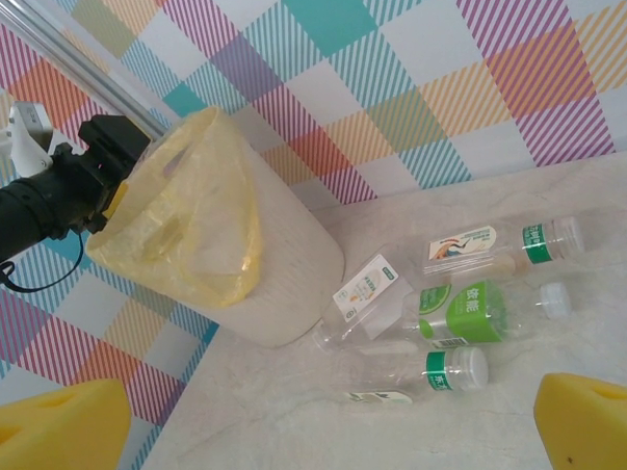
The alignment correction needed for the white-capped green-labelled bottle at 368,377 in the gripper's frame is 0.052 m right and 0.293 m down.
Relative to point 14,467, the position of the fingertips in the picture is higher.
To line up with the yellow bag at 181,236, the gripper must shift left.
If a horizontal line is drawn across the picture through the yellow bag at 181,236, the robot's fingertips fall below it.
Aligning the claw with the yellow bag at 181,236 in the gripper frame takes 0.164 m left and 0.124 m down.
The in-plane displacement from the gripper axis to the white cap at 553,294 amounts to 0.206 m right and 0.131 m down.
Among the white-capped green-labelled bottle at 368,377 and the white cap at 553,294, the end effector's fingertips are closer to the white cap.
